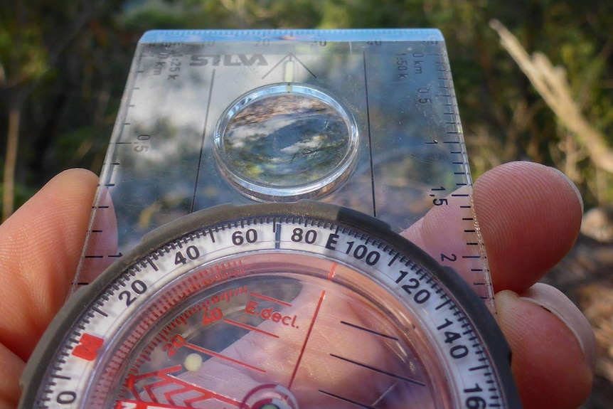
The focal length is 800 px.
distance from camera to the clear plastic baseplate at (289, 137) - 125 mm
